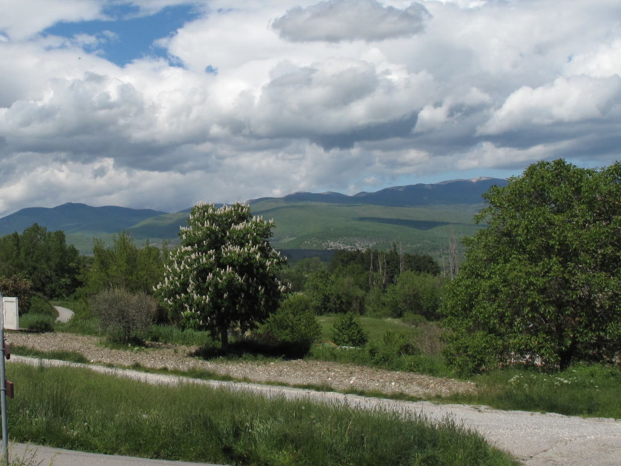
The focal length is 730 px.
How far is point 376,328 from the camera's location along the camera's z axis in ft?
249

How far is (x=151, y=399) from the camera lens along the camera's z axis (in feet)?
53.8

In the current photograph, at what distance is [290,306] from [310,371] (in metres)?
23.3

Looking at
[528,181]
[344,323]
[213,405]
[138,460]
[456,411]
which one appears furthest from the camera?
[344,323]

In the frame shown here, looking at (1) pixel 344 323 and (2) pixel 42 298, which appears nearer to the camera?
(1) pixel 344 323

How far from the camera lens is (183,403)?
15.9 meters

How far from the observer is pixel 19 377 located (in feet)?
59.8

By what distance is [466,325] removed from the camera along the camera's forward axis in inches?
1198

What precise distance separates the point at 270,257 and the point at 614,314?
1304cm

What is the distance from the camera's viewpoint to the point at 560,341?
28.8 metres

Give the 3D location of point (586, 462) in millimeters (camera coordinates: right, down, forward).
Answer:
(4955, 4155, 14805)

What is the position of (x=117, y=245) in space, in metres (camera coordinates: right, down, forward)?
(-14.96, 1.03, 55.17)

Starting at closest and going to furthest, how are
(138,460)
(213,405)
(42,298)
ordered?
(138,460) < (213,405) < (42,298)

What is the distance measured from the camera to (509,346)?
2871cm

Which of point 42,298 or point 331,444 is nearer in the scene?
point 331,444

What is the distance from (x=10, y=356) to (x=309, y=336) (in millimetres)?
20209

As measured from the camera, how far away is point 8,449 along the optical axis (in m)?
11.2

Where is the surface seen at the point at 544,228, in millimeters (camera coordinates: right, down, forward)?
(8834, -265, 29677)

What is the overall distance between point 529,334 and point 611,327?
110 inches

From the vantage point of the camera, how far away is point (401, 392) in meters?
23.5

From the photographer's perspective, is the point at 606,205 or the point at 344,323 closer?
the point at 606,205

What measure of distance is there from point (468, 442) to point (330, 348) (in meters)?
19.5

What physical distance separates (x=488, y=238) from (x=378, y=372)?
7507mm
